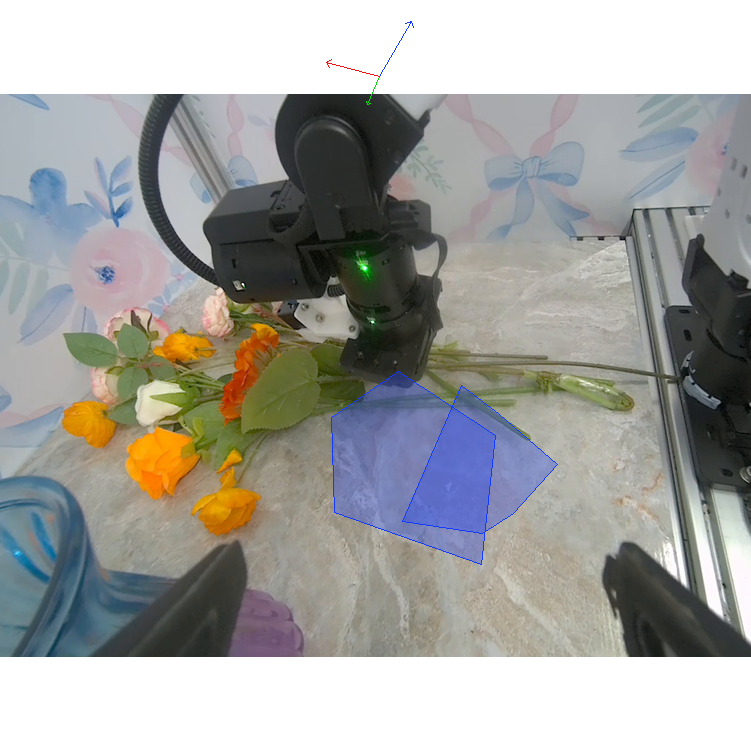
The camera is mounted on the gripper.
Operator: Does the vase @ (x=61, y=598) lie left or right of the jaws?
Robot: left
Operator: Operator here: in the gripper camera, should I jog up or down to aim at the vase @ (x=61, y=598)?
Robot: down
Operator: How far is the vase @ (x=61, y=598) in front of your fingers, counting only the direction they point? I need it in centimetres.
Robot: 1.8 cm
